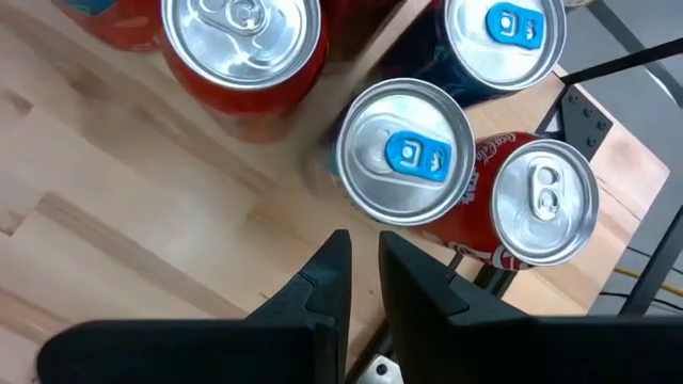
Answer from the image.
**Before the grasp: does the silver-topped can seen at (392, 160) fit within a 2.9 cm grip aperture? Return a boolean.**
False

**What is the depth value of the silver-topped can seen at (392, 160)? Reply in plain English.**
Looks like 11.8 cm.

